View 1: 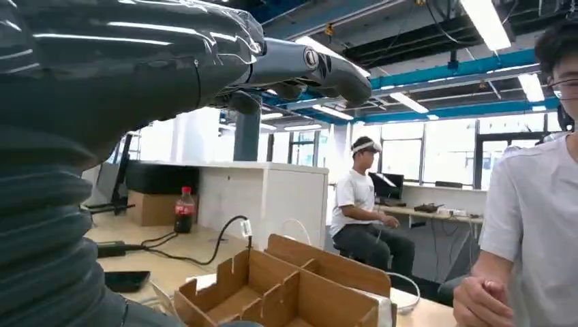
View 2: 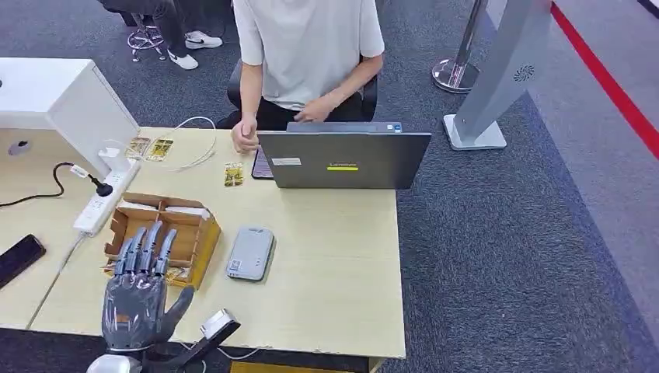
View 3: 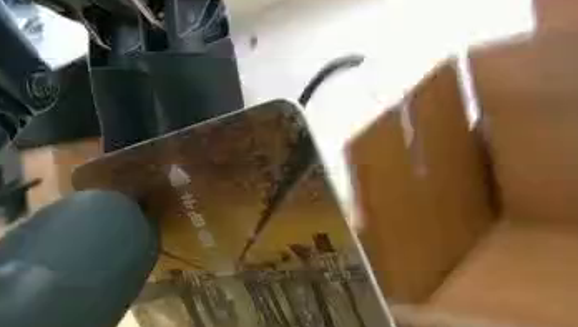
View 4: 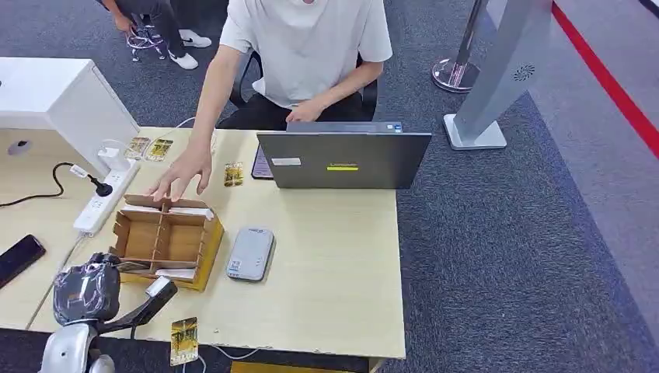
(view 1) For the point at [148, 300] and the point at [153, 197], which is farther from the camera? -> the point at [153, 197]
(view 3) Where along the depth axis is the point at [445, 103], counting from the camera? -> 21.3cm
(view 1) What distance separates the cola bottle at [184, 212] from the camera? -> 94.0cm
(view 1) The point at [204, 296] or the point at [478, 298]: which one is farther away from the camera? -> the point at [478, 298]
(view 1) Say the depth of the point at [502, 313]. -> 39.0cm
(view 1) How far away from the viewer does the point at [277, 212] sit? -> 63.4cm
